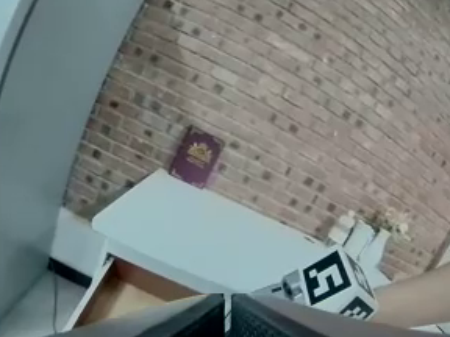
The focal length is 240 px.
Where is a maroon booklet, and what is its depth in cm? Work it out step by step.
Location: (194, 159)
Edge pixels: (177, 148), (215, 167)
Span in the image = sqrt((215 - 177)^2 + (167 - 148)^2) = 42 px
True span: about 16.8 cm
Distance = focal length * true span / span in the image = 240 * 16.8 / 42 = 96.0 cm
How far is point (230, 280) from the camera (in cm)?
47.3
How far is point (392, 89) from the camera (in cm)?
94.8
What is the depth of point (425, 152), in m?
1.030
